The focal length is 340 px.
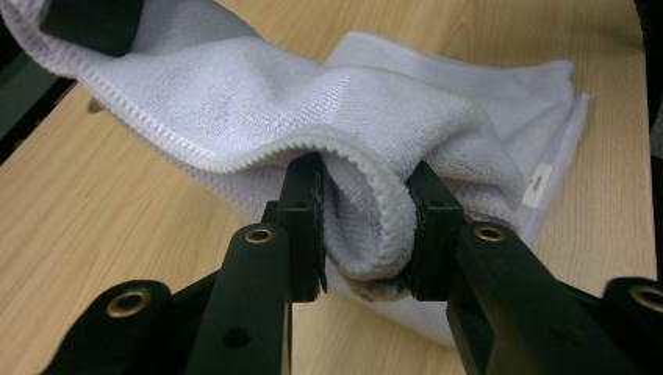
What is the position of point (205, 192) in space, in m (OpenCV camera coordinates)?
(-0.102, 0.004, 0.275)

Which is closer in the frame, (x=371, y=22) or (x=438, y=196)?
(x=438, y=196)

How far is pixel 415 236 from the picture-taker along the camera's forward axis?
84 mm

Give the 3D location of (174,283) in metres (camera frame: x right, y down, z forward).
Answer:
(-0.111, 0.067, 0.238)

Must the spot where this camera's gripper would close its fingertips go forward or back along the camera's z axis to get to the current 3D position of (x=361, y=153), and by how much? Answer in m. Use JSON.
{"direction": "back", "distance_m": 0.025}

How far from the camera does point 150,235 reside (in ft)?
0.883

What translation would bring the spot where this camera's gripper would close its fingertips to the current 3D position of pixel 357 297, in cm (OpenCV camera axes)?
(0.5, 6.0, 8.1)

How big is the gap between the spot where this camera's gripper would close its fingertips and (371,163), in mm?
28

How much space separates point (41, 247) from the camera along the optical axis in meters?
0.302

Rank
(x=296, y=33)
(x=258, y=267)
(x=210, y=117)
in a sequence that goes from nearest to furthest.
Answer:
(x=258, y=267)
(x=210, y=117)
(x=296, y=33)

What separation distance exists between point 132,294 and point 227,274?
0.056 ft

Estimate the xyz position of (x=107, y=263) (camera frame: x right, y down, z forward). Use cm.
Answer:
(-17.8, 6.0, 26.8)

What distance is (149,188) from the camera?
30.0 centimetres

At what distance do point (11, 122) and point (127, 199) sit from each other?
151.7 centimetres

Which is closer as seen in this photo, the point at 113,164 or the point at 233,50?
the point at 233,50

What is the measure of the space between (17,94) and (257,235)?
1.800m

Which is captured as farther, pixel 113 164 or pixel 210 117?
pixel 113 164

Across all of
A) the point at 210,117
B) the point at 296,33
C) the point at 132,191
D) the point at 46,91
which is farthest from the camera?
the point at 46,91

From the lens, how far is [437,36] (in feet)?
0.966

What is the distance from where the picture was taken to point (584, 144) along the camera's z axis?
7.96 inches

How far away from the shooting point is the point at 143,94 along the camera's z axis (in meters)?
0.104

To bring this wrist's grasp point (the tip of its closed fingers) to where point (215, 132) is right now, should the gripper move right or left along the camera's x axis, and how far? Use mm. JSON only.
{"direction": "left", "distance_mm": 46}

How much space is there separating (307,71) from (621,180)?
18.3 centimetres

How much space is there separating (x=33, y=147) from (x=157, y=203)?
243 mm

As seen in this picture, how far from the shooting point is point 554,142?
206mm

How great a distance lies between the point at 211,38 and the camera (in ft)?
0.418

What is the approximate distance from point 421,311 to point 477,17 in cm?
25.2
